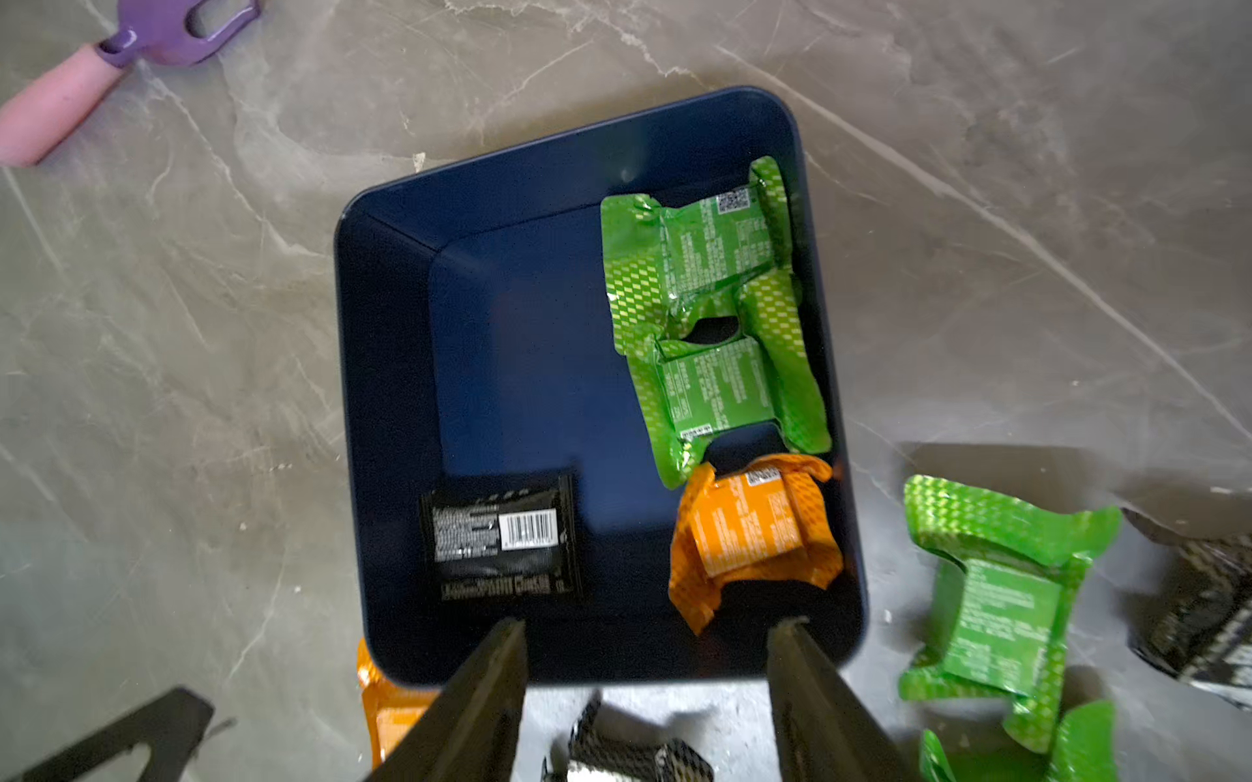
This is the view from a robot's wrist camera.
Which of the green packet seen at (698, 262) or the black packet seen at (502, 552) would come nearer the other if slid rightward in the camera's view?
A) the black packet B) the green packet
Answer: A)
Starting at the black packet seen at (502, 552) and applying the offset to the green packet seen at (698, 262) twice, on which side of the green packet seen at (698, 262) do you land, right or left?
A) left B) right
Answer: B)
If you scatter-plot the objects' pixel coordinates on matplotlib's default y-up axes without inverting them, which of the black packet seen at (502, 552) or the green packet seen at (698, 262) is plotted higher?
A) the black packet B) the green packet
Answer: A)
